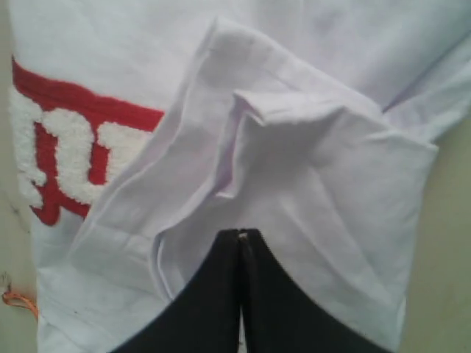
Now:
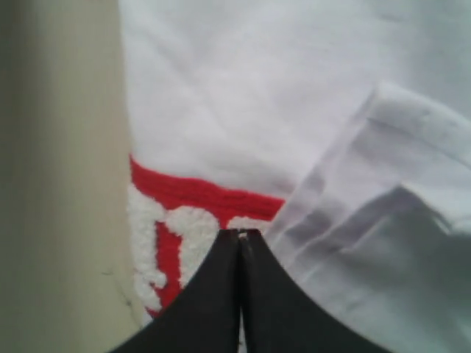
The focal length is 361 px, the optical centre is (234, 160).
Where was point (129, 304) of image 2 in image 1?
[16, 211]
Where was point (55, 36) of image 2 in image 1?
out of view
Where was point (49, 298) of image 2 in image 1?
out of view
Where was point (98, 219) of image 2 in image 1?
out of view
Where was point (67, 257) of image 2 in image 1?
out of view
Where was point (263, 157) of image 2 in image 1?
[138, 67]
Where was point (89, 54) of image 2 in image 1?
out of view
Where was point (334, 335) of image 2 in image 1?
on the gripper
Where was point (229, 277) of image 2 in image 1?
on the gripper
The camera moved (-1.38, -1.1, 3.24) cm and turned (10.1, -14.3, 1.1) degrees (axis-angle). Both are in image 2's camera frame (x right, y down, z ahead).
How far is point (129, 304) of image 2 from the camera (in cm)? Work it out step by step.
Match in image 1: (16, 211)
Lens distortion: small
Without the rotation = (16, 211) rotated by (-10.1, 14.3, -1.1) degrees = (121, 272)
Disparity in y = 272 − 304 = -32 px
Pixels from centre = 272 − 160 = 112 px
Depth = (focal length × move down − pixels from centre × move ahead) / disparity = (361 × (-1.1) − 112 × 3.24) / (-32) = (-397.1 − 362.88) / (-32) = -759.98 / (-32) = 23.7 cm
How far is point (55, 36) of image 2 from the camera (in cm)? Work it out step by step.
Match in image 1: out of view, so can't triangulate
Depth ≈ 19.0 cm
